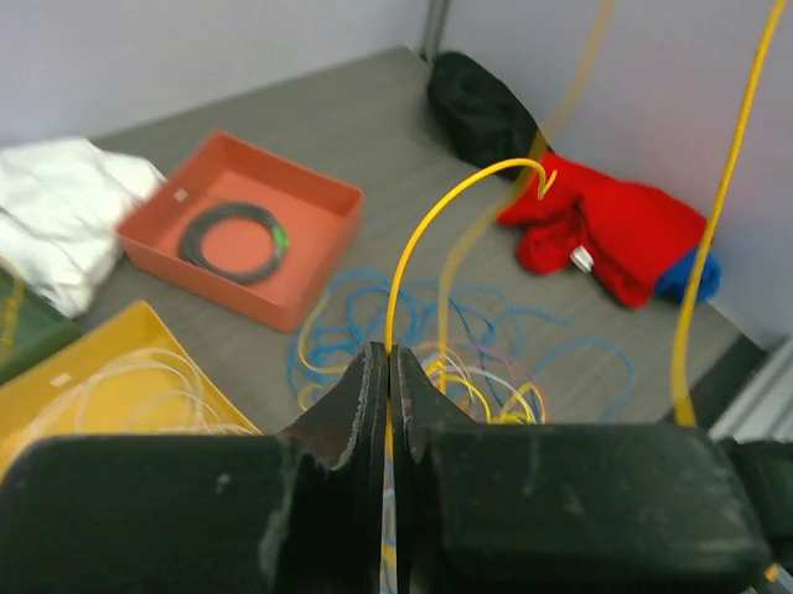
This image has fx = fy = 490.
### A person stands in front of the camera, facing it. Which of their hands, right or left, is farther from the dark green tray at x=62, y=331?
Left

### If this photo were rotated 180 degrees, which side would the dark green tray at x=62, y=331 be on, right or left?
Right

